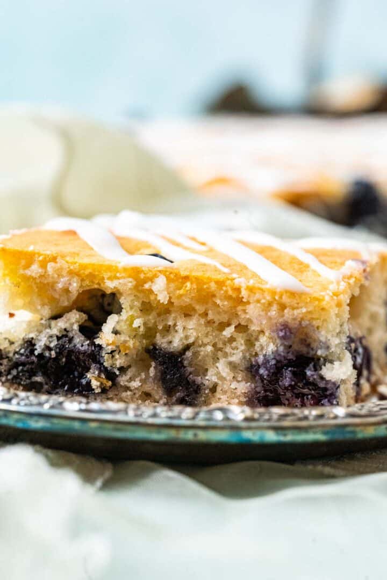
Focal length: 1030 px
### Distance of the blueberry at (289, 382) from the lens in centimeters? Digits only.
18.3

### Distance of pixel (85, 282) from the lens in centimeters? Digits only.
18.8

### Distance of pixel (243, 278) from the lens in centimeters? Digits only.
18.4

